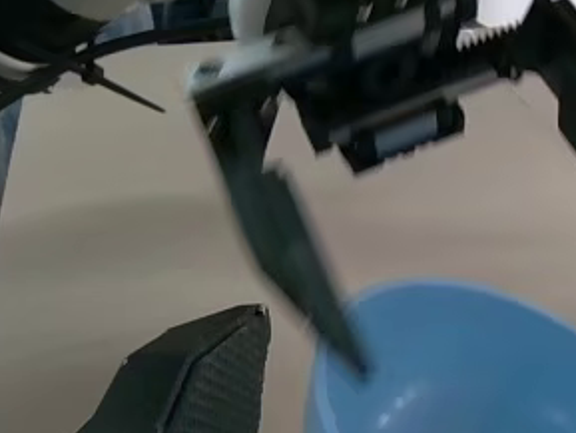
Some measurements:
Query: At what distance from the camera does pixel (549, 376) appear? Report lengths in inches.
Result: 11 inches
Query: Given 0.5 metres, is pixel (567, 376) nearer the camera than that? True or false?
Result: True
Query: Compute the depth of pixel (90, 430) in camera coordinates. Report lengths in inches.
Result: 3 inches
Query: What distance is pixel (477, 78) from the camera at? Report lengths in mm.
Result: 206 millimetres
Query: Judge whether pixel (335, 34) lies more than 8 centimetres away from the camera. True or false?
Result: True
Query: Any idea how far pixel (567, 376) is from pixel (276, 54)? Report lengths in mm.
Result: 163 millimetres
